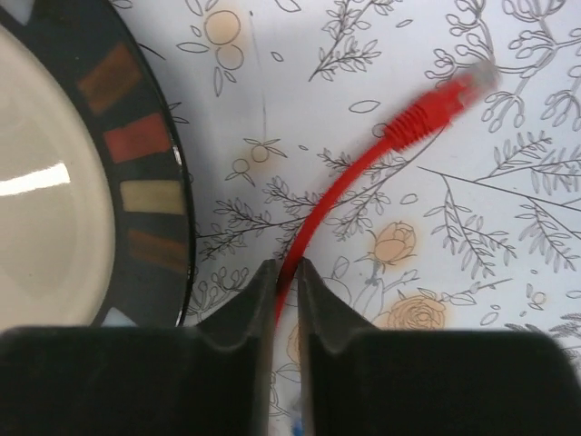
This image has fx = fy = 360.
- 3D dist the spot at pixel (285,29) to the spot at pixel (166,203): 75 millimeters.
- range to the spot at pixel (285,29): 127 millimeters.
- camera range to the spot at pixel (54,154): 126 millimeters.
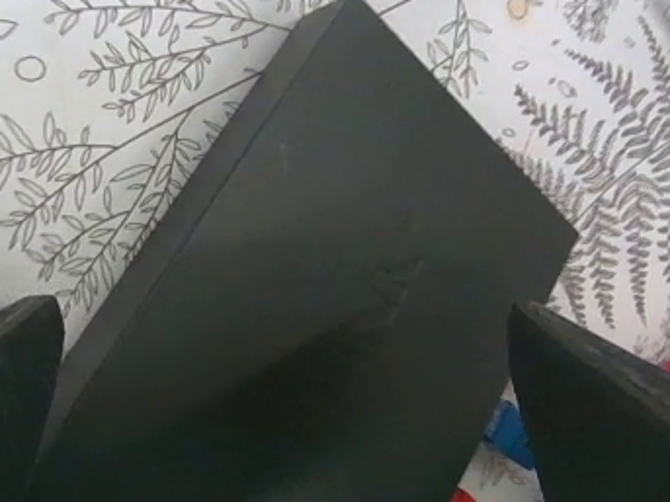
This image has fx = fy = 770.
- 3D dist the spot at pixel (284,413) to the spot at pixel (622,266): 158 millimeters.
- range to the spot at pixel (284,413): 172 millimeters.
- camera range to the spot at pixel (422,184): 194 millimeters.
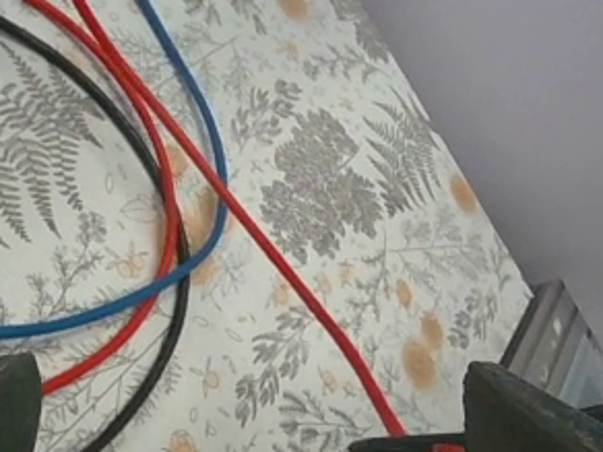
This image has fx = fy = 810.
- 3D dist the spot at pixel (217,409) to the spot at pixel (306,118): 255 millimeters.
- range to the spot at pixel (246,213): 514 millimeters.
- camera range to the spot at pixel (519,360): 709 millimeters.
